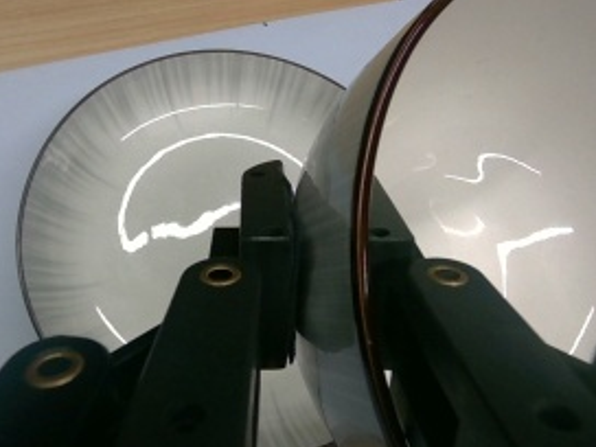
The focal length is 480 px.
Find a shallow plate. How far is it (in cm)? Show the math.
Location: (204, 112)
Endpoints: (29, 306), (266, 57)
Size in the image = sqrt((266 - 29)**2 + (306 - 57)**2) = 344 px
Physical size ~ 15.4 cm
Depth = focal length * physical size / size in the image = 480 * 15.4 / 344 = 21.5 cm
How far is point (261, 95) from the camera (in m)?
0.239
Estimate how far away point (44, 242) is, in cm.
18.7
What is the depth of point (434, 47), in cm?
10.2
